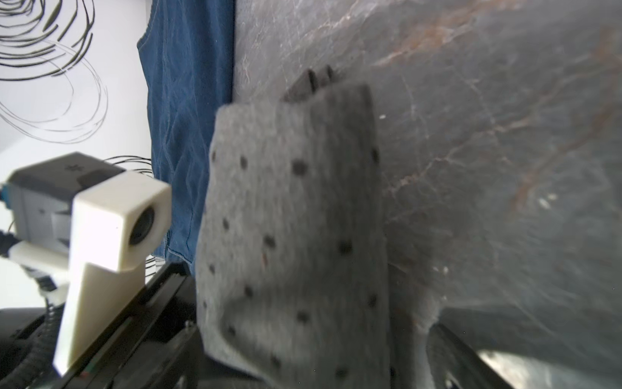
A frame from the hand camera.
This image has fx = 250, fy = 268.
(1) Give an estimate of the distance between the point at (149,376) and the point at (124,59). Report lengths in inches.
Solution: 31.8 in.
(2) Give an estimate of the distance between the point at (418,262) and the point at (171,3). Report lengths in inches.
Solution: 17.0 in.
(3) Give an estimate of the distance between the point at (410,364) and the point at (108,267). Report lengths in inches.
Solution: 5.1 in.
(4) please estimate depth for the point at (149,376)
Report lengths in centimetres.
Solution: 6.9 cm.
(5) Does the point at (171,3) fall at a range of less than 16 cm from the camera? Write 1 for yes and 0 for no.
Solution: 0
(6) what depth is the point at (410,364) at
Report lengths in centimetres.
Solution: 10.2 cm.
